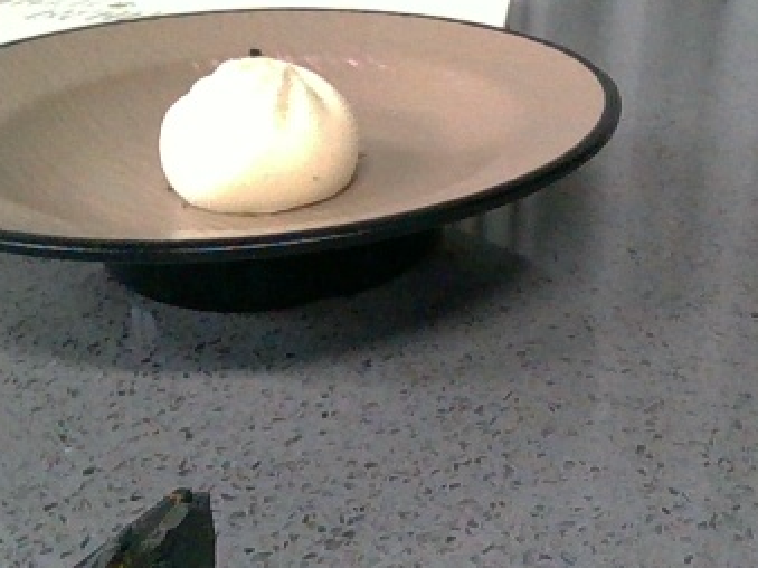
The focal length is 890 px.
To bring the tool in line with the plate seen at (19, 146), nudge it left.
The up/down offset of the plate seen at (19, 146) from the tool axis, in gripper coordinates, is 0.9 inches down.
